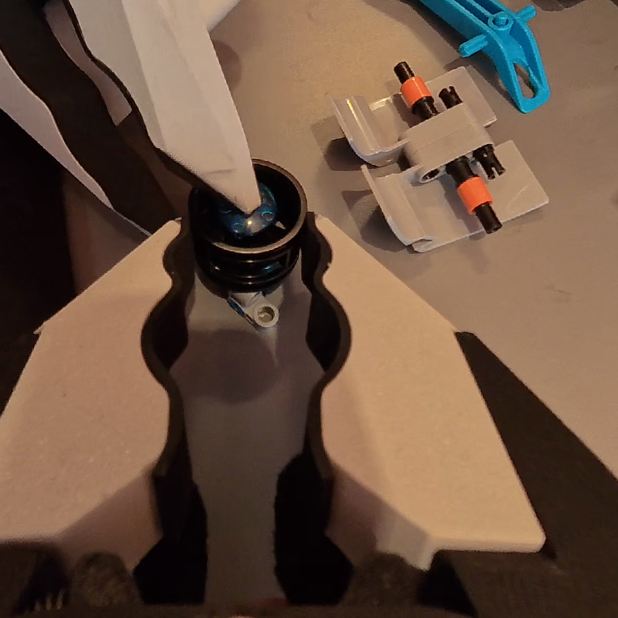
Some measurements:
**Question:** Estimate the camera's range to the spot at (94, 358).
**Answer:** Approx. 8.5 cm.

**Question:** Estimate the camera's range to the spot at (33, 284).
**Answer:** Approx. 14.7 cm.

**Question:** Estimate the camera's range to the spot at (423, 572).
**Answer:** Approx. 6.8 cm.

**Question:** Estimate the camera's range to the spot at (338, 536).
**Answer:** Approx. 7.7 cm.

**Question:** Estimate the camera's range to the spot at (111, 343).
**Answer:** Approx. 8.7 cm.

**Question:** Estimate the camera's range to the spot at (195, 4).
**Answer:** Approx. 10.8 cm.

